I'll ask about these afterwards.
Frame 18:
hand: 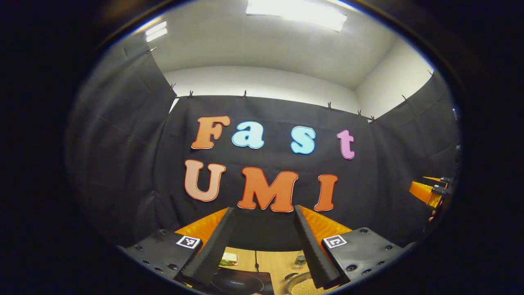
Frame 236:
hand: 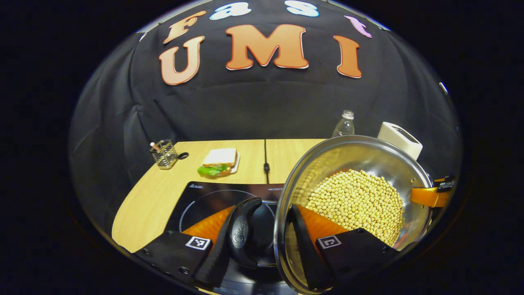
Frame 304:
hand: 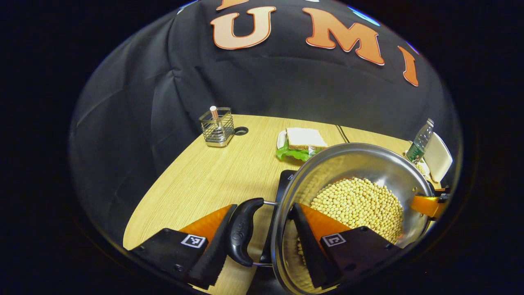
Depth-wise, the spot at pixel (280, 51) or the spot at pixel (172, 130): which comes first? The spot at pixel (280, 51).
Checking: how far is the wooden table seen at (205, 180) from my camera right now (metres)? 0.367 m.
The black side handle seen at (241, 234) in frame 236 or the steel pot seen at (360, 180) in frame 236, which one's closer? The black side handle.
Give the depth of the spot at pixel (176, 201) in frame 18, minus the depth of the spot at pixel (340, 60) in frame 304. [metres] 0.385 m.
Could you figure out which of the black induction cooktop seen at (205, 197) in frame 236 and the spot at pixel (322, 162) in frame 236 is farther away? The black induction cooktop seen at (205, 197) in frame 236.
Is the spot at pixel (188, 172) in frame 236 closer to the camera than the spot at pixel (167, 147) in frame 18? Yes.
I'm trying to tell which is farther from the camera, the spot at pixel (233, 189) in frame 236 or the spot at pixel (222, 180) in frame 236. The spot at pixel (222, 180) in frame 236.
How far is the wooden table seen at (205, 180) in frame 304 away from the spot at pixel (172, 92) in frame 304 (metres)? 0.526 m.
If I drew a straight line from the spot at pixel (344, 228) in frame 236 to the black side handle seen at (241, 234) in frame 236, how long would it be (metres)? 0.083 m.
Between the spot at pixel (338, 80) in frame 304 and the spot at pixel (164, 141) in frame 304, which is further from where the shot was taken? The spot at pixel (164, 141) in frame 304.
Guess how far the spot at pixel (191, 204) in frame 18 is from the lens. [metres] 0.726 m.
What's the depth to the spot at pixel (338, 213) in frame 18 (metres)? 0.620 m.
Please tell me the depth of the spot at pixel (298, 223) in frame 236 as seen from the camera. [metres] 0.091 m.
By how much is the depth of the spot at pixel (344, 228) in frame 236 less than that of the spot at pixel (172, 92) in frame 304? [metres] 0.418 m.
